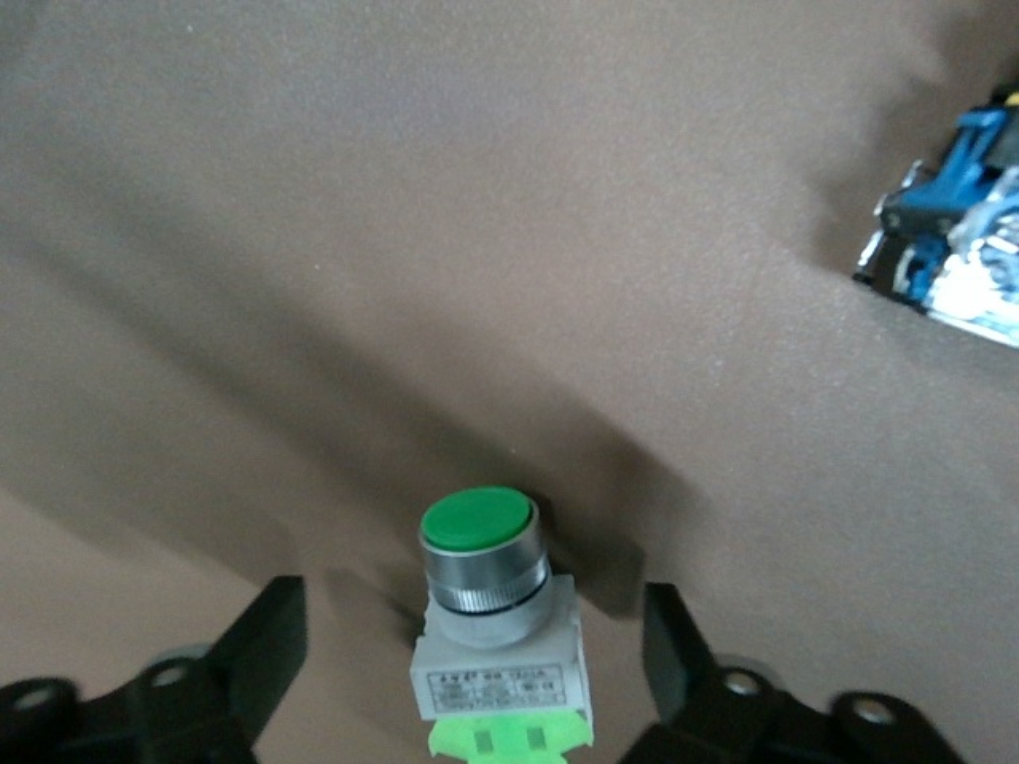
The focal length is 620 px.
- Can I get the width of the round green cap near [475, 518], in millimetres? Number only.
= 24
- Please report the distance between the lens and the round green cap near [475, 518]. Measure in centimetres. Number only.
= 13
